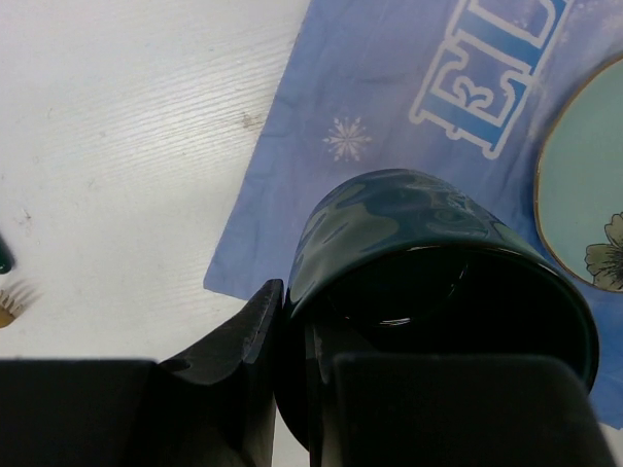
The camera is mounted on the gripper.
depth reading for the mug near (417, 236)	0.112 m.
true distance point (46, 147) to the mug near (417, 236)	0.300 m.
point (450, 33) depth (from camera)	0.286 m.
point (228, 247) camera distance	0.326 m.
measured depth of point (282, 111)	0.297 m.
point (131, 64) z-depth	0.284 m.
